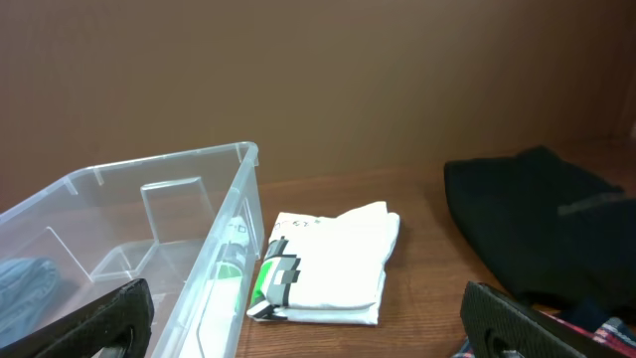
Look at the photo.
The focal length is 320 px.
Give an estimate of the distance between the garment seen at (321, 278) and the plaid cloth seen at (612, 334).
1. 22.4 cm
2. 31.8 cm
1. 22.4 cm
